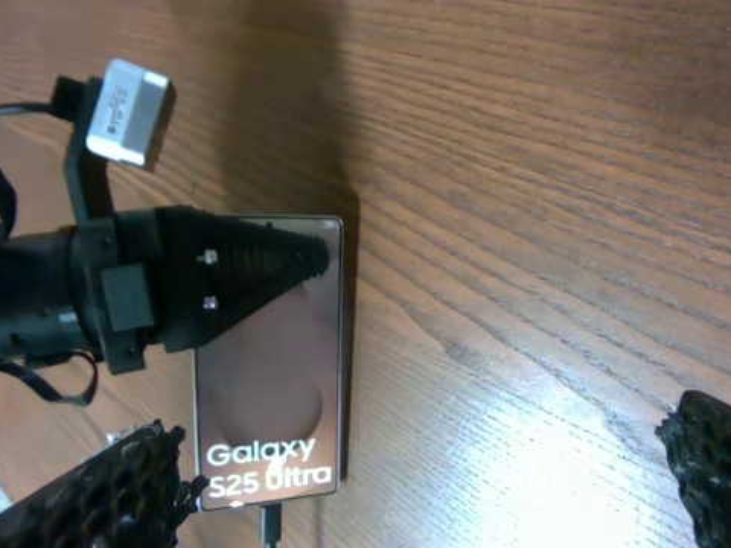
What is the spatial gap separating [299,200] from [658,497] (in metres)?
0.252

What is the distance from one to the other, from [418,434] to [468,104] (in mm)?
169

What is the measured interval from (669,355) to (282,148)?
9.35 inches

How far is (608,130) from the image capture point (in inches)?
7.57

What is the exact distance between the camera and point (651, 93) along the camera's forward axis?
182 mm

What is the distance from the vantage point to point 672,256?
18.1 centimetres

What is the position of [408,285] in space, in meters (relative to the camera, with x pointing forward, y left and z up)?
(0.257, -0.023, -0.006)

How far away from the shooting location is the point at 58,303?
0.218 metres

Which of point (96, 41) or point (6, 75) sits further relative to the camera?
point (6, 75)

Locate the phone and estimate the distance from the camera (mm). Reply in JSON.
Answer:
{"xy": [276, 366], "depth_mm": 267}

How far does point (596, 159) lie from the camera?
19.6cm

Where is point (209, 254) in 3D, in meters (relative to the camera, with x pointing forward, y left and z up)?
(0.230, 0.070, 0.009)

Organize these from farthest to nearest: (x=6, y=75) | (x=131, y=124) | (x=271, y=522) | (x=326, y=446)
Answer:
1. (x=6, y=75)
2. (x=271, y=522)
3. (x=326, y=446)
4. (x=131, y=124)

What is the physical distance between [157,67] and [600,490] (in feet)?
1.330

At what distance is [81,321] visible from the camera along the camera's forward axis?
0.220 metres

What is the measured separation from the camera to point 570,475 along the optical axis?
21.1 cm

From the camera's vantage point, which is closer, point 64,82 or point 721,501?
point 721,501

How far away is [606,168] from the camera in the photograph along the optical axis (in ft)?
0.635
